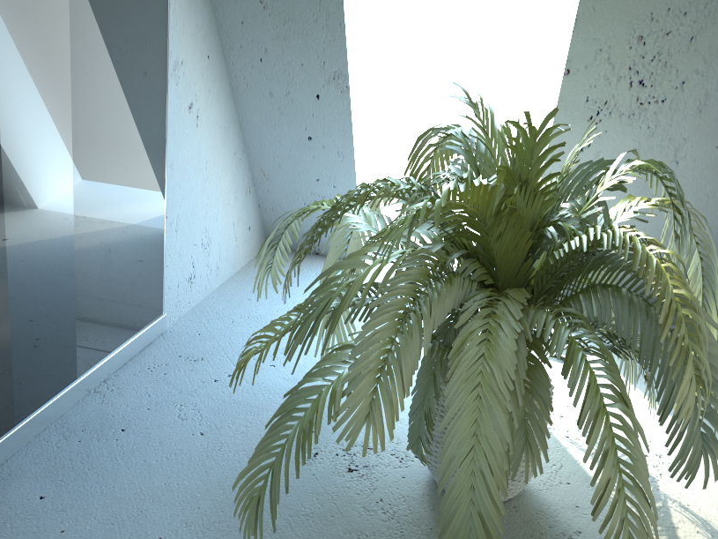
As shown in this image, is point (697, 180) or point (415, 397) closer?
point (415, 397)

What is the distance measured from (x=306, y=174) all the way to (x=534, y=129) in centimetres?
167

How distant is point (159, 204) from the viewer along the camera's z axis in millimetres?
2290

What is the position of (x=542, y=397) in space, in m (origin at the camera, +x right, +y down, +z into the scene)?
(0.35, 0.24, 1.47)

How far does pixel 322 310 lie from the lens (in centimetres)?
148

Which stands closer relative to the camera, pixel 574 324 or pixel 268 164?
pixel 574 324

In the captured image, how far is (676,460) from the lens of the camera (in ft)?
4.55

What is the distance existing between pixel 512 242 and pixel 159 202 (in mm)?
1159

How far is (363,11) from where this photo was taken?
2.57 metres

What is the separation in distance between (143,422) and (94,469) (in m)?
0.22

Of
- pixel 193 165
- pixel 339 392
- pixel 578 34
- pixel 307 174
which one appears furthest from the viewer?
pixel 307 174

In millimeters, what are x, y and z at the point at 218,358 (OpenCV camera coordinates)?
(-415, 263, 2313)

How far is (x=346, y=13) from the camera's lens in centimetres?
236

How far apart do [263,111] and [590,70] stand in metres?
1.11

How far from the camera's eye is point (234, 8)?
241cm

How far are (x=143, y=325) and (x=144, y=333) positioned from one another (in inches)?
1.0

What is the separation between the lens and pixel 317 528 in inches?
63.2

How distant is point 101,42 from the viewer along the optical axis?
1852 mm

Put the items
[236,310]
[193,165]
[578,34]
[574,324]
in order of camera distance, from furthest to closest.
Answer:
[236,310] > [193,165] > [578,34] > [574,324]

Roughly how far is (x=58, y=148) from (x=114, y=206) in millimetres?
304

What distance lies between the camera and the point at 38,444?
180 cm

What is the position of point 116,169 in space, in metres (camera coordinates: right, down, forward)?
(-0.61, -0.25, 2.01)

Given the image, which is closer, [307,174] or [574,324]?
[574,324]
